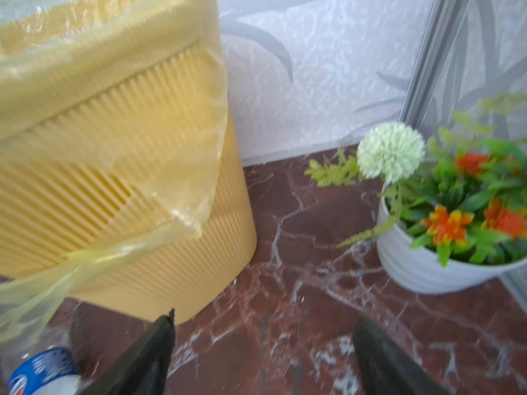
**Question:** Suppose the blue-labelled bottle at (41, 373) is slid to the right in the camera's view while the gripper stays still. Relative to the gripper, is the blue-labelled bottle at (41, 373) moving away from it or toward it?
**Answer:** toward it

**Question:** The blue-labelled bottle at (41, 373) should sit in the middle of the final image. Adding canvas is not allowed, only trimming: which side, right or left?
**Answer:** right

